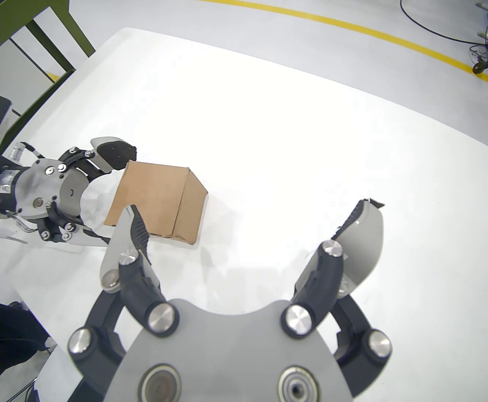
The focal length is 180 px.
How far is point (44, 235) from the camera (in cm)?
18.4
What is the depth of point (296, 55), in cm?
123.6
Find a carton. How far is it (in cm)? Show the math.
Pixel: (160, 201)
Edge pixels: (116, 189), (203, 209)
Apparent size = sqrt((203 - 116)^2 + (209 - 189)^2) = 89 px
Physical size: about 10.7 cm
Distance from the camera = focal length * physical size / apparent size = 180 * 10.7 / 89 = 21.6 cm
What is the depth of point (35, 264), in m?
0.283
